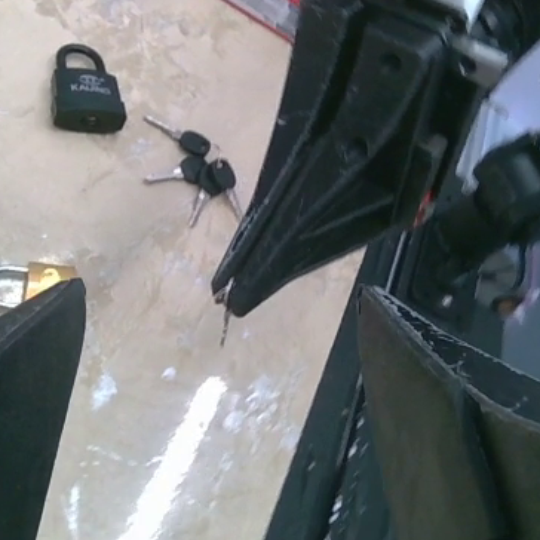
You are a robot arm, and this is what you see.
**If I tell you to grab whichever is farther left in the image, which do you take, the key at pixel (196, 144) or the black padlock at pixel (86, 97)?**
the black padlock

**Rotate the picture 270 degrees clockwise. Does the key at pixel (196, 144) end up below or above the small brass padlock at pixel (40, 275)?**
above

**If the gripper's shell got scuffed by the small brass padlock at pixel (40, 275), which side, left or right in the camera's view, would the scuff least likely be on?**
right

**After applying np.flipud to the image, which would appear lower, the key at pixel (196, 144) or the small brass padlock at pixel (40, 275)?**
the key

